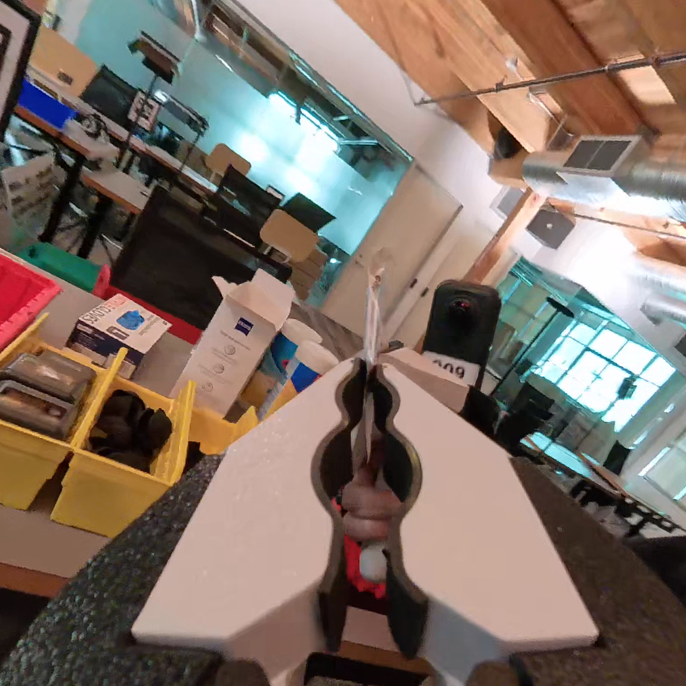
1. Is point (273, 419) or point (323, 645) the nearer one?
point (323, 645)
2. At what distance from the camera does point (478, 612) appear in m? Digits only.
0.061
3. Which of point (16, 411) or point (57, 303) is the shorter distance from the camera?
point (16, 411)
4. Point (312, 598) is how far from the camera in m? Digits only.
0.064
5. what depth is point (553, 674) at
Answer in m. Digits only.
0.053
6. Please give distance of point (323, 645) from point (553, 674). Answer in m. Digits only.
0.034
